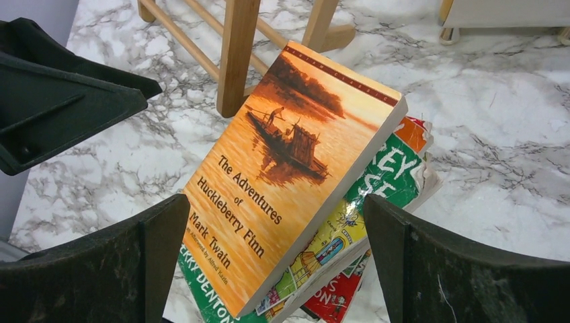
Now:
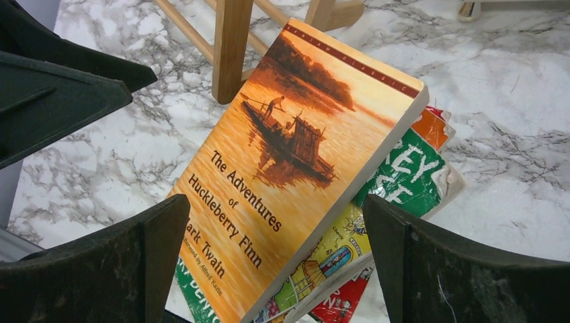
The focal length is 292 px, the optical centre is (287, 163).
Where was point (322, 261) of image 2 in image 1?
[318, 251]
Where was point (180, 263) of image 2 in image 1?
[188, 258]
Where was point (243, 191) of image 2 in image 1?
[247, 190]
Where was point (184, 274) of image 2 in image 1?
[191, 270]
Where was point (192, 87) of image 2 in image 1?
[196, 103]
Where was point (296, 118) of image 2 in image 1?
[295, 125]
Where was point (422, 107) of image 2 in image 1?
[402, 115]
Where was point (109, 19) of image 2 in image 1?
[118, 41]
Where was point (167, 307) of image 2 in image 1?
[165, 315]
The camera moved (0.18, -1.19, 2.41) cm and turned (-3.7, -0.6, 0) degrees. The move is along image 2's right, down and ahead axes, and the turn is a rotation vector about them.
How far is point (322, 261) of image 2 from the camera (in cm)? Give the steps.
Match in image 1: (318, 251)
Lens distortion: small
Corrected for the turn = (318, 251) rotated by (3.7, 0.6, 0) degrees = (321, 231)
Parallax in y = 231 - 261 = -30 px
Pixels from centre = 231 - 163 = 68 px
Depth = (focal length · move down - pixels from centre · move ahead) / parallax = (292 · (-1.19) - 68 · 2.41) / (-30) = (-347.48 - 163.88) / (-30) = -511.36 / (-30) = 17.0 cm
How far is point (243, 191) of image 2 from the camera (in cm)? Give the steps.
Match in image 1: (247, 190)
Lens distortion: small
Corrected for the turn = (247, 190) rotated by (3.7, 0.6, 0) degrees = (250, 171)
Parallax in y = 171 - 191 = -20 px
Pixels from centre = 171 - 163 = 8 px
Depth = (focal length · move down - pixels from centre · move ahead) / parallax = (292 · (-1.19) - 8 · 2.41) / (-20) = (-347.48 - 19.28) / (-20) = -366.76 / (-20) = 18.3 cm
